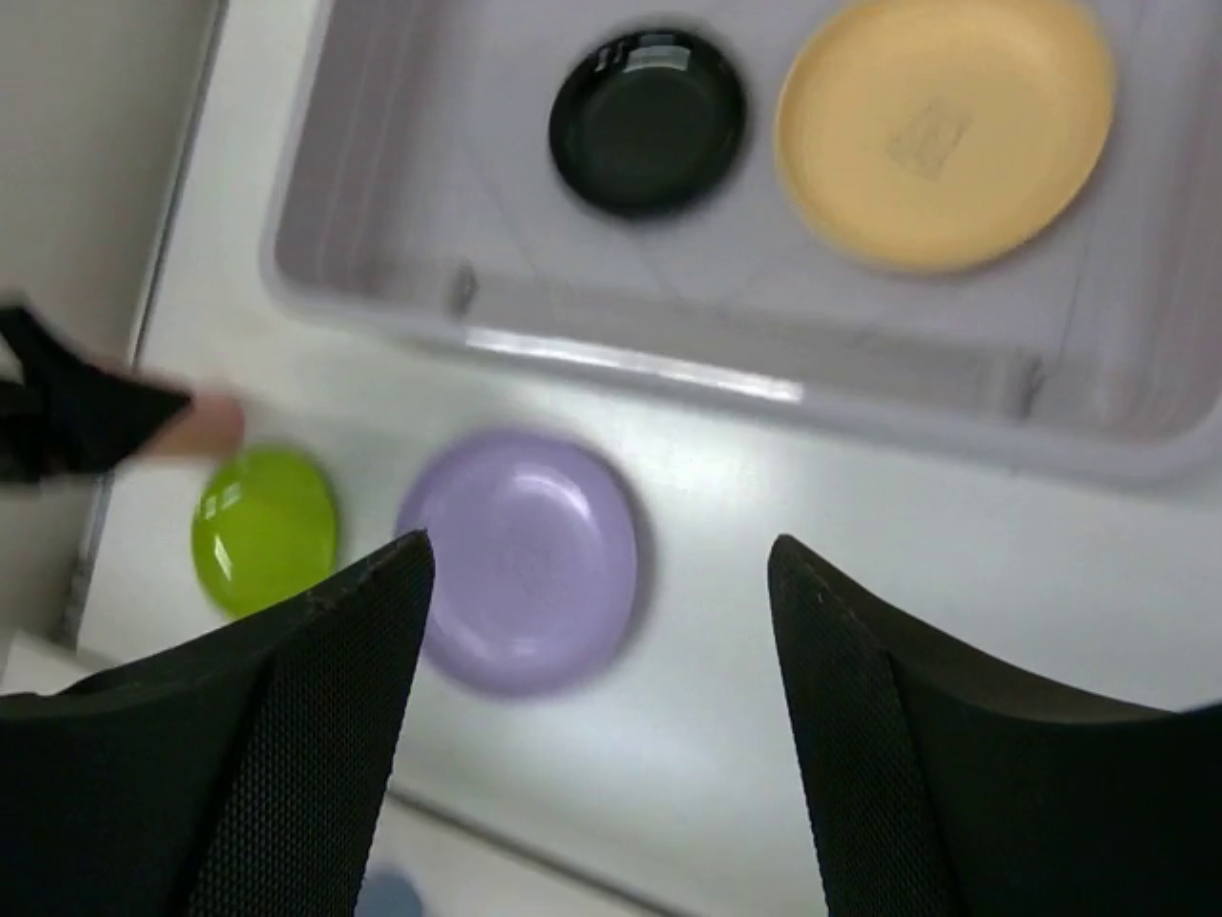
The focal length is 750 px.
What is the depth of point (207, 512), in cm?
65.0
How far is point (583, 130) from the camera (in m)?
0.563
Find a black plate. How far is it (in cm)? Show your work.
Location: (646, 128)
Edge pixels: (550, 123), (745, 123)
Apparent size = 745 - 550 = 195 px
Real size ≈ 14.8 cm
Distance = focal length * real size / apparent size = 750 * 14.8 / 195 = 56.9 cm
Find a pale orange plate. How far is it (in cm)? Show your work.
Location: (944, 125)
Edge pixels: (776, 135), (1106, 135)
Apparent size = 1106 - 776 = 330 px
Real size ≈ 19.9 cm
Distance = focal length * real size / apparent size = 750 * 19.9 / 330 = 45.2 cm
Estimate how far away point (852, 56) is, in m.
0.507
